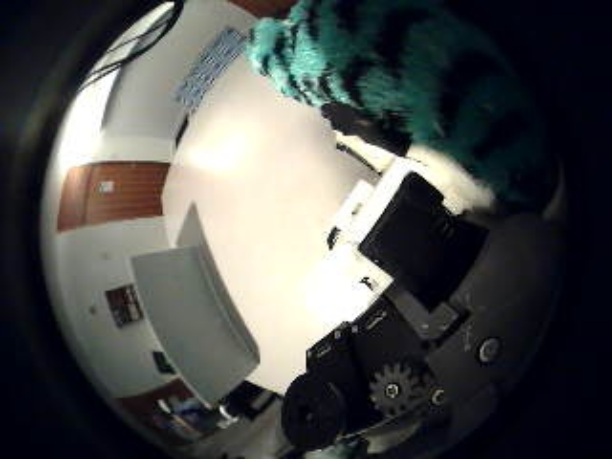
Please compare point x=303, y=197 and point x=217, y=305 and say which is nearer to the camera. point x=303, y=197
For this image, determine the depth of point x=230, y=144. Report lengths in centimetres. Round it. 20
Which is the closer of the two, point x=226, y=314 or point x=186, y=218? point x=226, y=314
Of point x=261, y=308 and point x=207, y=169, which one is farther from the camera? point x=207, y=169
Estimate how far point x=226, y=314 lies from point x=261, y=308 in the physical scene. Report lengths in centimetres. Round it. 13
